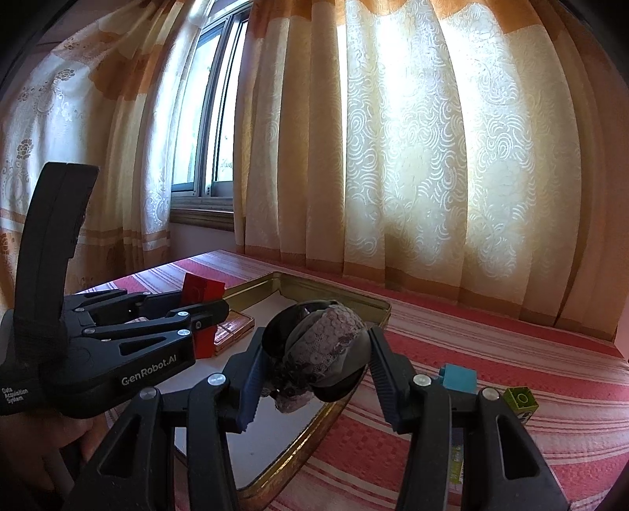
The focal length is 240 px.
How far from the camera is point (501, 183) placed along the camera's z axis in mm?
326

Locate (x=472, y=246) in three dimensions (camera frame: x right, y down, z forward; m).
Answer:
(0.302, -0.048, 0.400)

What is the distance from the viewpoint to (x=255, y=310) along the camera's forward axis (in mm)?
349

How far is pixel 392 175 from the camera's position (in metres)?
0.47

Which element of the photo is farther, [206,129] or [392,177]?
[206,129]

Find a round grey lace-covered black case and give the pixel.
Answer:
(320, 346)

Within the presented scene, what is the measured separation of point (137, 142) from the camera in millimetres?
681

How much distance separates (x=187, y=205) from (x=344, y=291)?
0.83 metres

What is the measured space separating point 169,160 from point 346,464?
1.06 m

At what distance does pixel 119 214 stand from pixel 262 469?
1225 millimetres

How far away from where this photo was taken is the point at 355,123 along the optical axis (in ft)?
1.31

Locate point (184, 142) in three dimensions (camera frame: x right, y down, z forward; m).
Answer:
(-0.605, -0.581, 0.861)

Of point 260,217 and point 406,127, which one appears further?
point 260,217

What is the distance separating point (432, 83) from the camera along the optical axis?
0.31 m

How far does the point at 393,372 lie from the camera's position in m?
0.08

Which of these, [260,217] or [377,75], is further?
[260,217]

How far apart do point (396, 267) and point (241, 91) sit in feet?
2.00

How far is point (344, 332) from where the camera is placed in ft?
0.33
